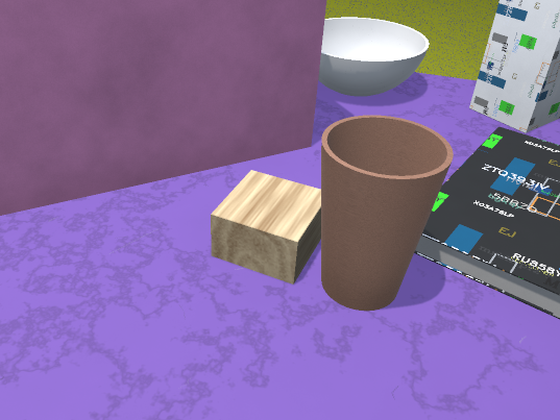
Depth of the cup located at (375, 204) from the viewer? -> 294 mm.
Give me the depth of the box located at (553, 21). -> I'd say 499 mm.
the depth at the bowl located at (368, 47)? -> Its depth is about 658 mm.
